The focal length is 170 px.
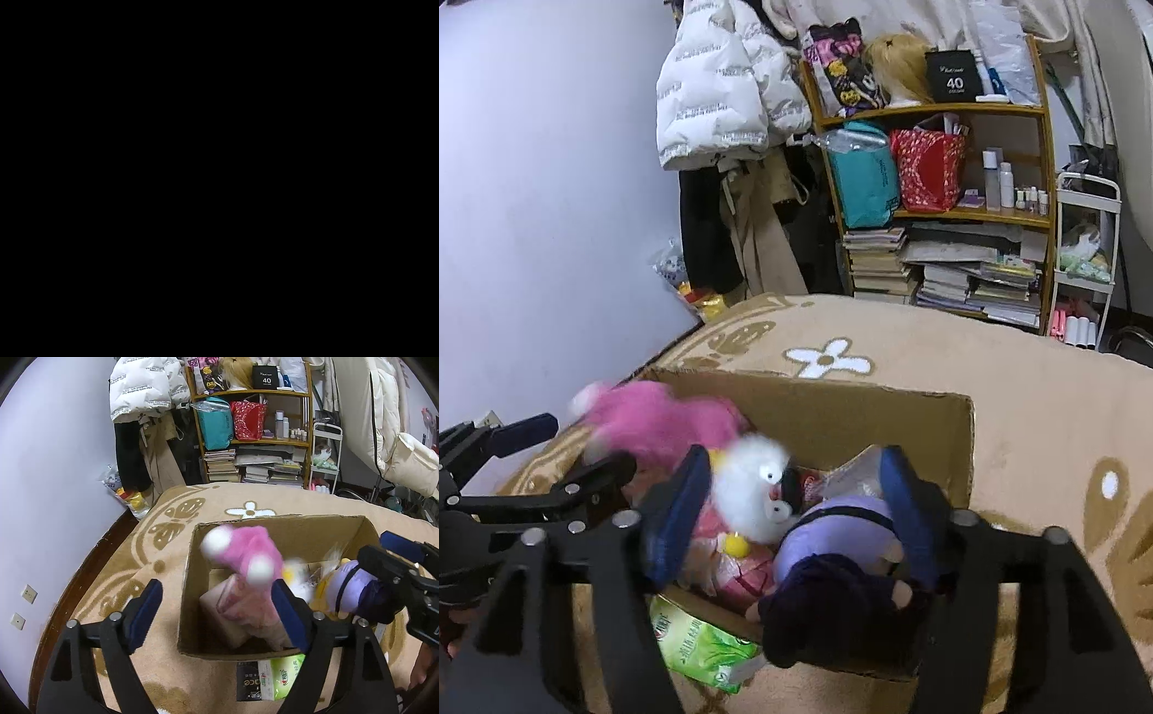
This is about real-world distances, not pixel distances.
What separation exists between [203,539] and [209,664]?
168mm

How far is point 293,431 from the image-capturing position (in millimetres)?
841

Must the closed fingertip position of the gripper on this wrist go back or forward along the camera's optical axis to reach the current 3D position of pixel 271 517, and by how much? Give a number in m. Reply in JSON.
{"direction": "forward", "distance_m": 0.056}

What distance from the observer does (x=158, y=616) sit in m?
0.232

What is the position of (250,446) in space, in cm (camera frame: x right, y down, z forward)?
(20.9, -56.5, 94.4)

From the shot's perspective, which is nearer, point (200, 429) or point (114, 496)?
point (200, 429)

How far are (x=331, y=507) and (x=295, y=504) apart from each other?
0.106 metres

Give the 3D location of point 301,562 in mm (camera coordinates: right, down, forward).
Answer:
(139, 44, 255)

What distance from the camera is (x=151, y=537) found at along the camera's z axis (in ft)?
1.258

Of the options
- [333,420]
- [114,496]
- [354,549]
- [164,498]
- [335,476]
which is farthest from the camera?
[114,496]

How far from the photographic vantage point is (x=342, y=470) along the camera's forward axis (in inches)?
39.80

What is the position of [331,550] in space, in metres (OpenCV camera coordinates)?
(0.184, 0.022, 0.226)

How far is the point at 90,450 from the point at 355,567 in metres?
1.240

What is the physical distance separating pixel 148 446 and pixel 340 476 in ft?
4.702

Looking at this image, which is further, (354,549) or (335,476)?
(335,476)

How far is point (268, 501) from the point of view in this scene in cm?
41.3

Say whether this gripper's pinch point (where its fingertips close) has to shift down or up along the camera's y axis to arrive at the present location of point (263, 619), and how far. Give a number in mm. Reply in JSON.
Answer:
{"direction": "down", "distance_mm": 42}

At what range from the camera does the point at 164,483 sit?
104.2cm

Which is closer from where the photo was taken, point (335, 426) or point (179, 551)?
point (179, 551)

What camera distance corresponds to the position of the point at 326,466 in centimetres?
80.2

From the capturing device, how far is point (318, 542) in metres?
0.214

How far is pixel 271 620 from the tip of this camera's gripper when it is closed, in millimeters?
69

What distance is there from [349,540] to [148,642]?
1.141 feet

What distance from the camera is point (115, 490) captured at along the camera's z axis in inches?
35.41

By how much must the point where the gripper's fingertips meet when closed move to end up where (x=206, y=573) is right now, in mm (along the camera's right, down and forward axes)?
(-15, 18, 108)

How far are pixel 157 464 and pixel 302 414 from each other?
40.56 inches

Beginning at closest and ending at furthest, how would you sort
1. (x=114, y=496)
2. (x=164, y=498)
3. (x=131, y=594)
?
(x=131, y=594), (x=164, y=498), (x=114, y=496)
